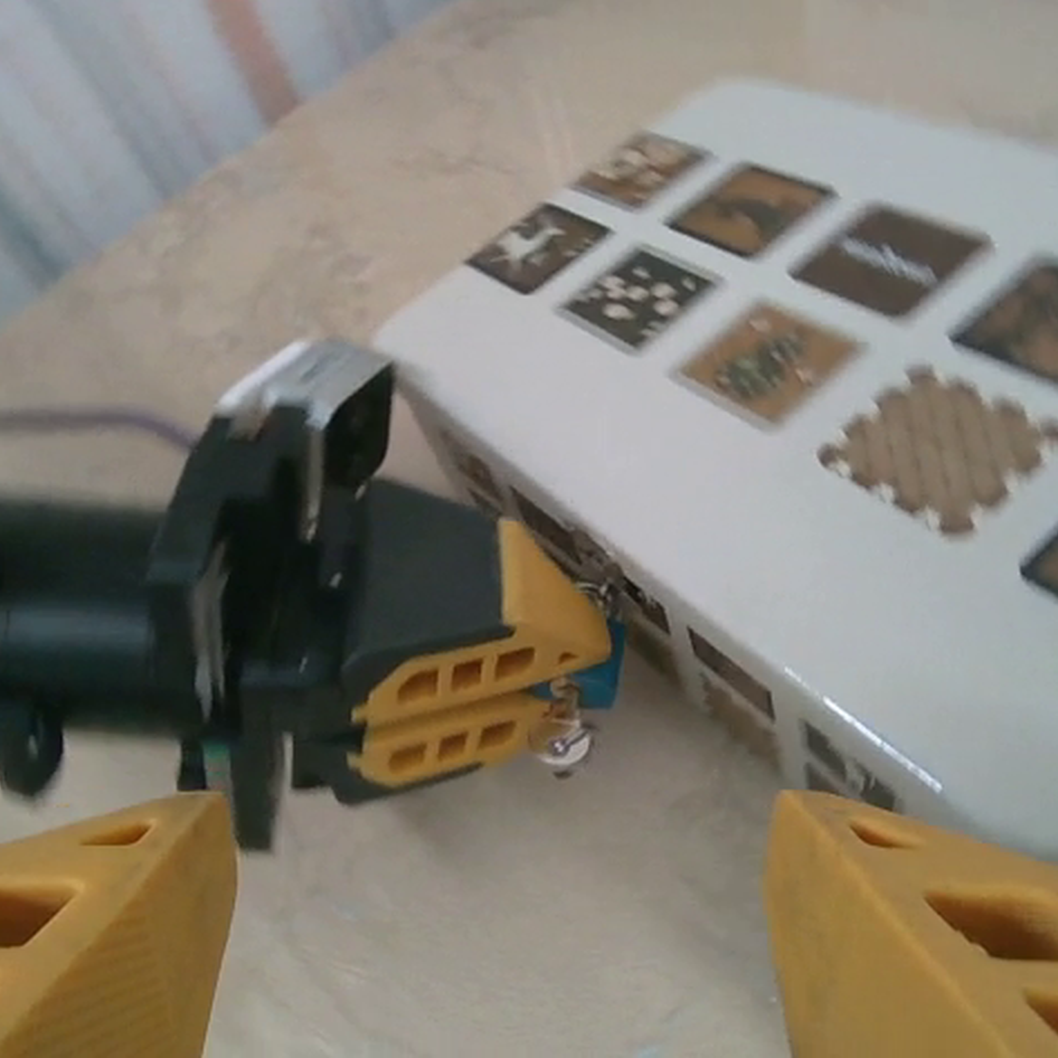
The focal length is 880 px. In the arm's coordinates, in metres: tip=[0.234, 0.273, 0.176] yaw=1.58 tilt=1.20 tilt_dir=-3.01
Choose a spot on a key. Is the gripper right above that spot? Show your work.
Key: pixel (560, 743)
Where the gripper would land: (640, 1005)
Error right in the image ≈ -0.021 m
Error up in the image ≈ 0.071 m
Image right, in the arm's axes = (cos(yaw), sin(yaw)) = (cos(1.58), sin(1.58)) = (-0.009, 1.000)
Image up, in the arm's axes = (-sin(yaw), cos(yaw)) = (-1.000, -0.009)
Move = error right · image right + error up · image up = -0.021 · (-0.009, 1.000) + 0.071 · (-1.000, -0.009) = (-0.071, -0.022) m
New position = tip + move = (0.234, 0.273) + (-0.071, -0.022) = (0.163, 0.251) m
Length of the move = √((-0.071)² + (-0.022)²) = 0.074 m
Lined up (within 0.02 m)? 0.074 ≥ 0.02, so no
